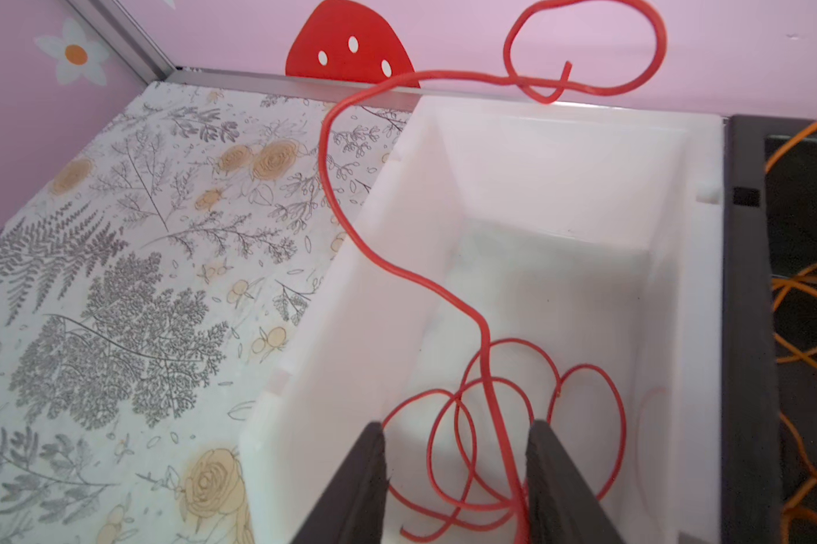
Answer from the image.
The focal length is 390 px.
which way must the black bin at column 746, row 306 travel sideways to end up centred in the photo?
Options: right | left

left

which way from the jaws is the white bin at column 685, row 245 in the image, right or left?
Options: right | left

right

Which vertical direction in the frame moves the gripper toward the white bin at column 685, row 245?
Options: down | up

up

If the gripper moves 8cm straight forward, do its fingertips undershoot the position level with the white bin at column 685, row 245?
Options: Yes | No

No

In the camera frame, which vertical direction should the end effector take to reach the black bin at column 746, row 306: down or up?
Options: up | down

up

